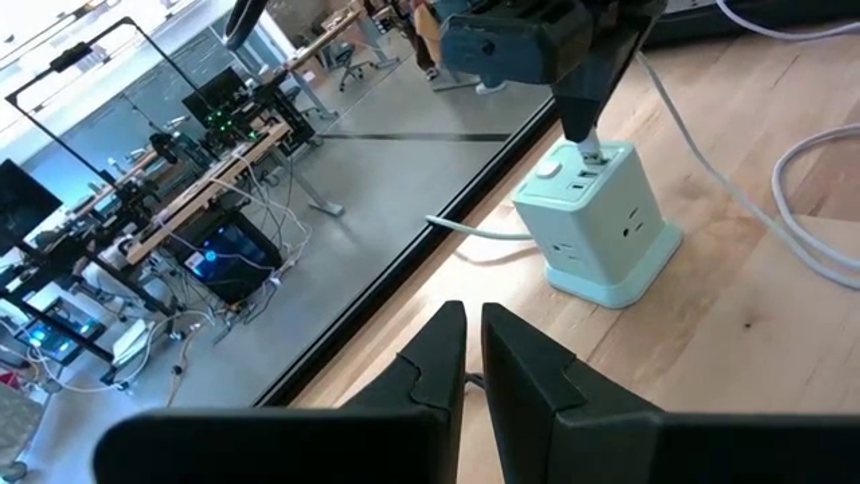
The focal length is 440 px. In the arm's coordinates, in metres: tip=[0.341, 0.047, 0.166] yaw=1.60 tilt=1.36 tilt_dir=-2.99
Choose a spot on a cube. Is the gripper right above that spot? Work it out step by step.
Cube: at (598, 229)
Going straight down, the gripper lands: below the image
Error right in the image: about 0.045 m
Error up in the image: about 0.146 m
Image right, in the arm's axes = (cos(yaw), sin(yaw)) = (cos(1.60), sin(1.60)) = (-0.029, 1.000)
Image up, in the arm's axes = (-sin(yaw), cos(yaw)) = (-1.000, -0.029)
Move = error right * image right + error up * image up = 0.045 * (-0.029, 1.000) + 0.146 * (-1.000, -0.029) = (-0.147, 0.041) m
Goal = tip + move = (0.341, 0.047) + (-0.147, 0.041) = (0.194, 0.088) m
Length of the move = sqrt((-0.147)^2 + 0.041^2) = 0.153 m
Lined up (within 0.02 m)? 0.153 >= 0.02, so no
